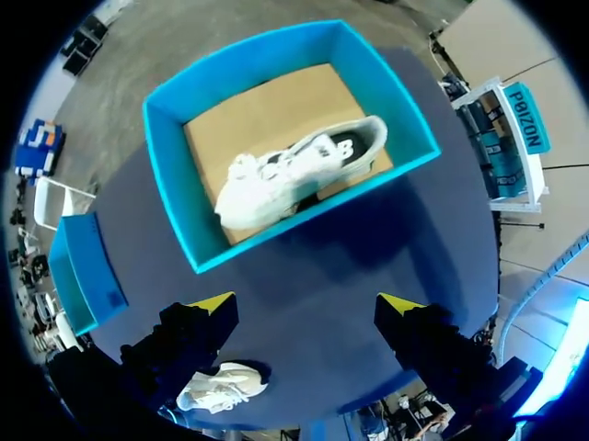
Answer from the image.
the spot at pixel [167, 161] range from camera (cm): 22.1
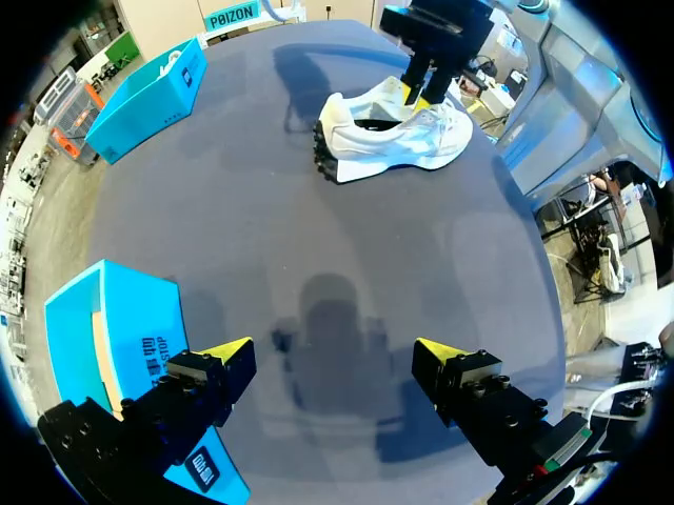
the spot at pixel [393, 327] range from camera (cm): 26.1
